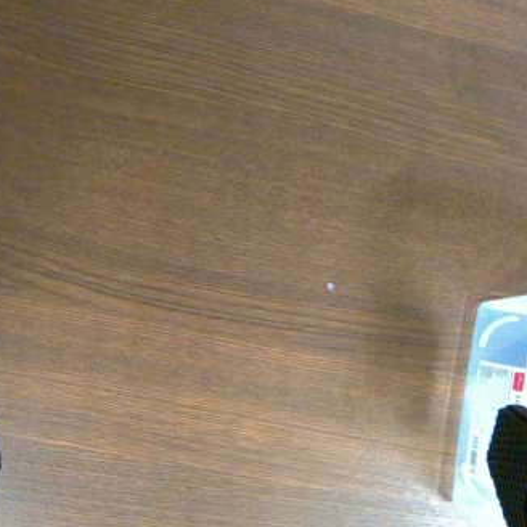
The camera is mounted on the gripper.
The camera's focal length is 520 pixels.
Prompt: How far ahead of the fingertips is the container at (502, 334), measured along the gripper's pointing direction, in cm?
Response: 27.0

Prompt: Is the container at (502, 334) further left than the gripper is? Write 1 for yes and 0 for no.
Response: 0

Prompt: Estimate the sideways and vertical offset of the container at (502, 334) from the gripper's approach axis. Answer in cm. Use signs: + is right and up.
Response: (20.1, -16.8)

